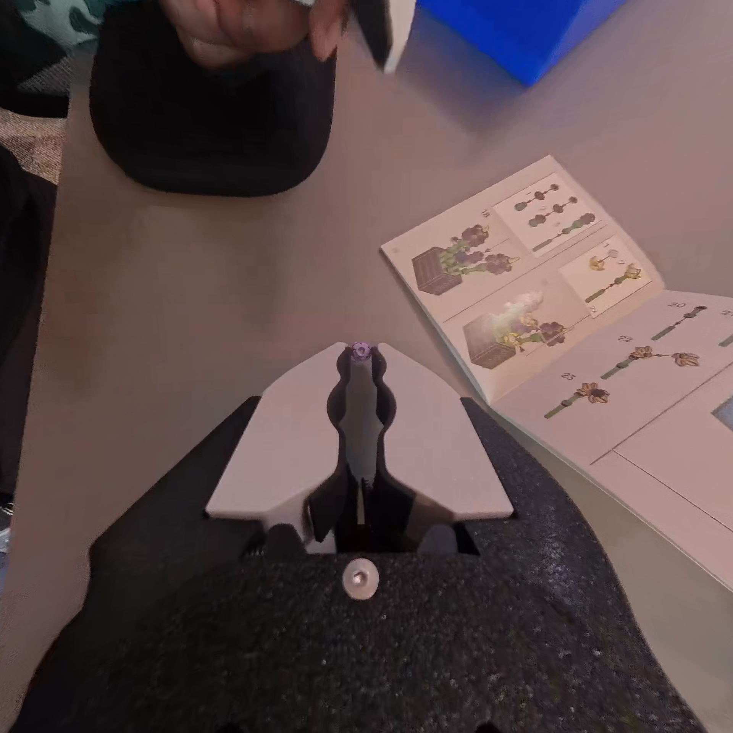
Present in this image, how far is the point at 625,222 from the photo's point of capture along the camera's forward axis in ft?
0.579

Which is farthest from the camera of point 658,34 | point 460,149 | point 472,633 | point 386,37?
point 658,34

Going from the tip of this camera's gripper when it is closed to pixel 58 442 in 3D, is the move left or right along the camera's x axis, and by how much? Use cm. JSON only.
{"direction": "left", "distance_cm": 14.1}

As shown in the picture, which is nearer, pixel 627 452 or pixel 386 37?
pixel 386 37

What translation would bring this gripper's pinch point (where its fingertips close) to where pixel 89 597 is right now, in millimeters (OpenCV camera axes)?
(-44, 46, -94)

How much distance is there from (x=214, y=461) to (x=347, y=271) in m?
0.120

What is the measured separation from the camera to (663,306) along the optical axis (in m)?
0.157

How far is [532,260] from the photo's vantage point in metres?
0.167

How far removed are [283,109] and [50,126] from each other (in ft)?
4.645

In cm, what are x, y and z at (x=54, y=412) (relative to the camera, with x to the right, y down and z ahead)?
(-14.7, 2.2, 14.5)

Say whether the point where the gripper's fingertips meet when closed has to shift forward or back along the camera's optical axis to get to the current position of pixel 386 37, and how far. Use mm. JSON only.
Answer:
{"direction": "back", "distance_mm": 72}

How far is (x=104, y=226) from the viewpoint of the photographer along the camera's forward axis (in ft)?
0.539

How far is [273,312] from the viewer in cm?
15.9

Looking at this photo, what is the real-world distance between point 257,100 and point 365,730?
232 millimetres

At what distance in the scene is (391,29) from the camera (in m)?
0.072

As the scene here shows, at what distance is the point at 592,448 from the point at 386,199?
156 millimetres

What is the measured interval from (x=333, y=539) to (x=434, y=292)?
0.130 meters

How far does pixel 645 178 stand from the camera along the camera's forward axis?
0.183 metres

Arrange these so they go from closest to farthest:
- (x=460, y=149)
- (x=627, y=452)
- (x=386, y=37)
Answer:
(x=386, y=37) < (x=627, y=452) < (x=460, y=149)

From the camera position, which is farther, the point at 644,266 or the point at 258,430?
the point at 644,266

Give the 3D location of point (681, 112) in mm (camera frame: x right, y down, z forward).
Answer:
(198, -160, 193)

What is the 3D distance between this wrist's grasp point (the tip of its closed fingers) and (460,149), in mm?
139

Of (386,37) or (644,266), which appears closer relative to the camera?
(386,37)

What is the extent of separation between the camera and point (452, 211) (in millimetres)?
173

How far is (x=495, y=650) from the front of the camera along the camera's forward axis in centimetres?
4.3

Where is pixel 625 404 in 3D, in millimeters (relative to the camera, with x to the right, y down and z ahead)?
(104, 15, 123)

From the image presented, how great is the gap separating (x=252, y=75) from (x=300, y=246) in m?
0.095
